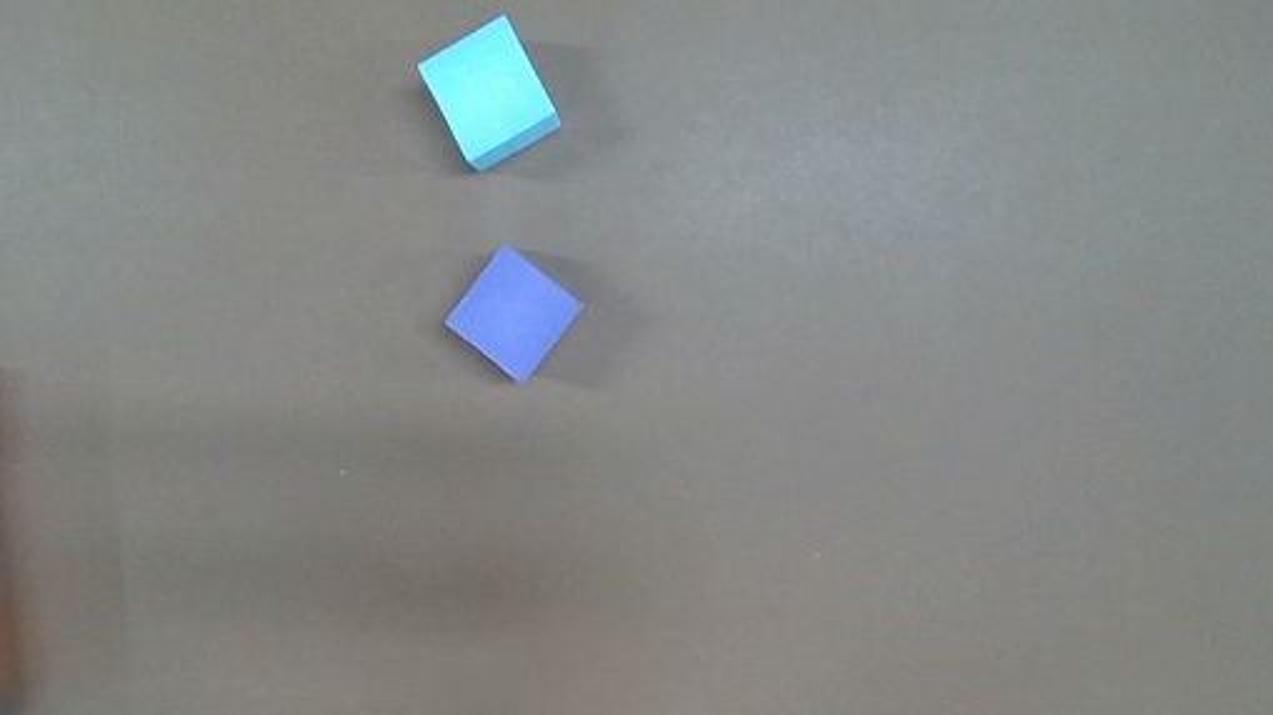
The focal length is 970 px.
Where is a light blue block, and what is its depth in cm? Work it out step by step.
Location: (486, 86)
Opposite edges: (461, 40), (519, 148)
Apparent span = sqrt((519 - 461)^2 + (148 - 40)^2) = 123 px
Actual span: about 6.7 cm
Distance = focal length * actual span / apparent span = 970 * 6.7 / 123 = 52.8 cm
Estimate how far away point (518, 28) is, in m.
0.603
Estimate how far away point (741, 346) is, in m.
0.640
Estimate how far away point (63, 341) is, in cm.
65.2
